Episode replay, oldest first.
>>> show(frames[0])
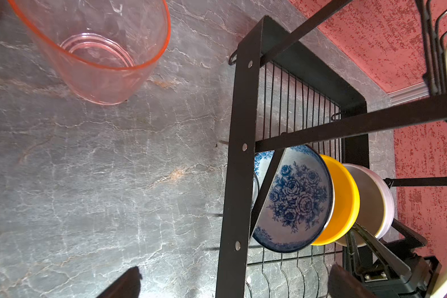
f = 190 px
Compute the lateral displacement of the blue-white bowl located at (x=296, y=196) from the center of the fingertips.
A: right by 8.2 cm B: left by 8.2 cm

A

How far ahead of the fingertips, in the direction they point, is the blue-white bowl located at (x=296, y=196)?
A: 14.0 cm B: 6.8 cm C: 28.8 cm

A

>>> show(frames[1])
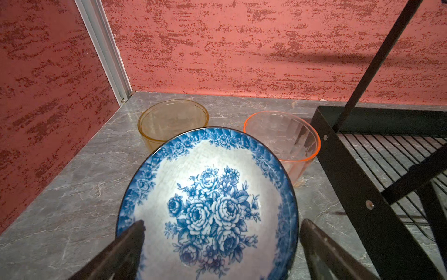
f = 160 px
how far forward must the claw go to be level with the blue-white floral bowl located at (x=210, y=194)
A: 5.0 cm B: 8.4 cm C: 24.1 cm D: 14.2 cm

A

